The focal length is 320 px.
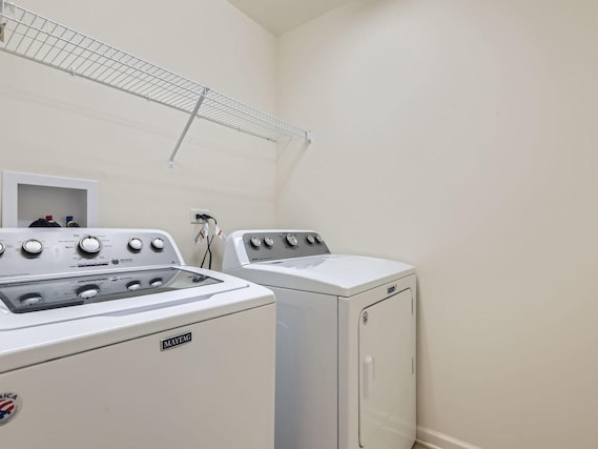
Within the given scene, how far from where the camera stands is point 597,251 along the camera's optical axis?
1.32 meters

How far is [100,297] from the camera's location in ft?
2.71

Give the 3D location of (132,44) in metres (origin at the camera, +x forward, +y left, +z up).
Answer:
(1.53, 0.81, 0.87)

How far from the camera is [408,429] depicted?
5.21 feet

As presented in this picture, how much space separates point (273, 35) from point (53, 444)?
2.59 m

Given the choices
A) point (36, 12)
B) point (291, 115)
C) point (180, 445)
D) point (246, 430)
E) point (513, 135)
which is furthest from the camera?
point (291, 115)

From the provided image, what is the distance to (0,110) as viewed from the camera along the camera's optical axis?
1168 millimetres

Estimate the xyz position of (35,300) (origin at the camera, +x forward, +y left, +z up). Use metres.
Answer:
(0.77, 0.65, -0.19)

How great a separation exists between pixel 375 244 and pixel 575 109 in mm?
1061

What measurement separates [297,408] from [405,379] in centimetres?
60

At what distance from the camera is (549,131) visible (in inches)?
55.3

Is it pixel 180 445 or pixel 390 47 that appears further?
pixel 390 47

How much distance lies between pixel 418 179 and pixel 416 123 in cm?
31

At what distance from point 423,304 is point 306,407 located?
853 mm

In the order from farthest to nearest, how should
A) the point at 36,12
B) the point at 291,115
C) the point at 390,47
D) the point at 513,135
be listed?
the point at 291,115 → the point at 390,47 → the point at 513,135 → the point at 36,12

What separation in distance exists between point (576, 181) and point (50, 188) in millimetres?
2186

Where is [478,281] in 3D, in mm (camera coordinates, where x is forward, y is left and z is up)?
(1569, -871, -276)

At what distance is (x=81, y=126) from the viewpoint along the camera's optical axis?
1.37 metres

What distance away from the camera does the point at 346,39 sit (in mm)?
2040

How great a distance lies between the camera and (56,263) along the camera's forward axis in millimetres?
1051

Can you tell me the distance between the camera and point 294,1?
2029 millimetres

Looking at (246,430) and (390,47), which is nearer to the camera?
(246,430)

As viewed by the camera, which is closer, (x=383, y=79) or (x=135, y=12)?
(x=135, y=12)
